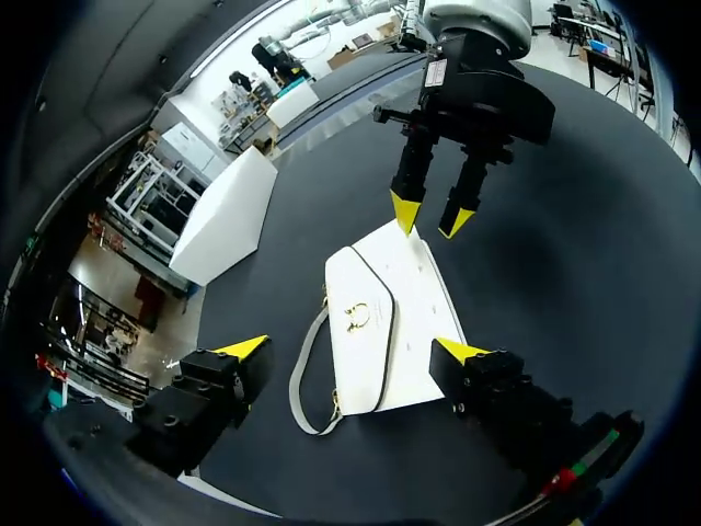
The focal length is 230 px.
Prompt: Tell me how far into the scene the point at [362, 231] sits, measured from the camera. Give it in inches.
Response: 15.1 inches or so.

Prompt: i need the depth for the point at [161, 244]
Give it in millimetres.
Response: About 2494 millimetres.

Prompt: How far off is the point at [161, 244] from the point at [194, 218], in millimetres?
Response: I'd say 2885 millimetres.

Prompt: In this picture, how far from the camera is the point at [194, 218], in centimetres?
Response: That's 61.6 centimetres.

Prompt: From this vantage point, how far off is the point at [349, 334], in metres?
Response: The point at [349, 334] sits about 0.229 metres away.

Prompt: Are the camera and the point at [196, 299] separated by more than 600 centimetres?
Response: No.

